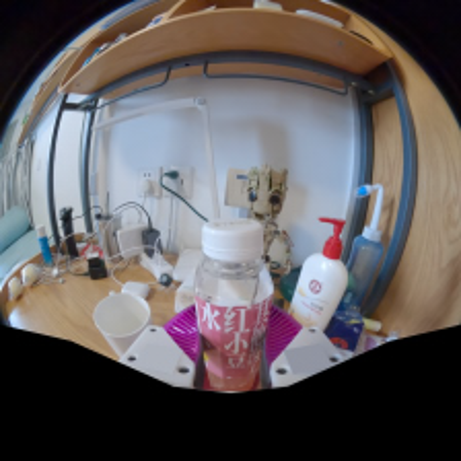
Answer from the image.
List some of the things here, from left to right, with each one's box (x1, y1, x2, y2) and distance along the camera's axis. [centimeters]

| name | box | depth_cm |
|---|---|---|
| black power adapter | [88, 255, 107, 280] | 32.3 |
| white cup | [93, 292, 150, 356] | 18.9 |
| white wall socket | [136, 167, 163, 198] | 44.4 |
| black power adapter | [142, 228, 163, 257] | 38.3 |
| white wall socket | [163, 165, 193, 200] | 44.0 |
| beige robot figure | [247, 165, 292, 276] | 26.1 |
| white pump bottle | [290, 218, 348, 331] | 20.9 |
| blue squeeze bottle | [338, 183, 383, 313] | 23.6 |

